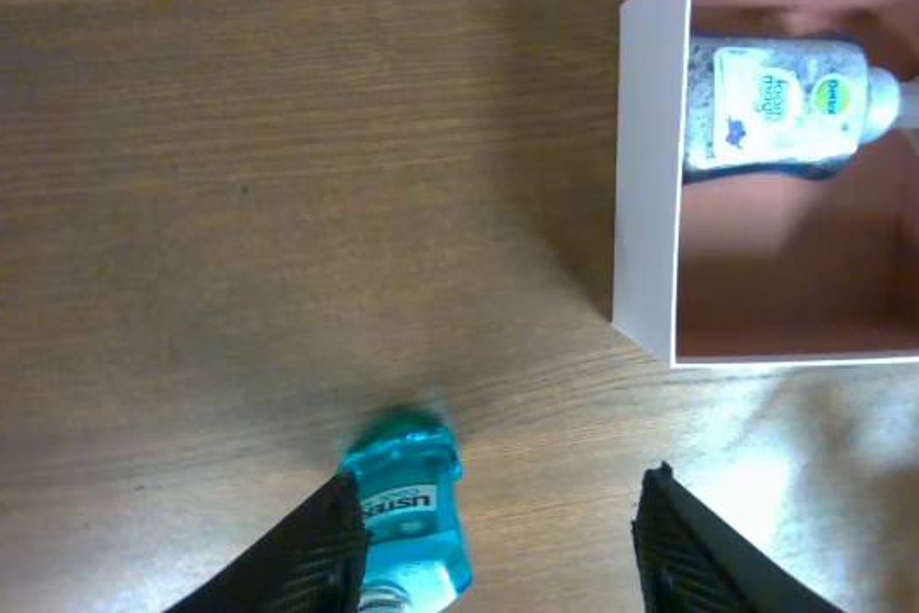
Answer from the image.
Is the soap box near (867, 265) within a radius of 60 centimetres around the gripper fingertips? True or false?

true

How far away along the pointing direction is the bottle near (790, 103) from the gripper fingertips? No need to be exact. Tell me briefly.

Roughly 24 centimetres.

alignment move for the bottle near (790, 103)? No need to be exact. Tell me briefly.

I'd say 15 centimetres to the right and 4 centimetres up.

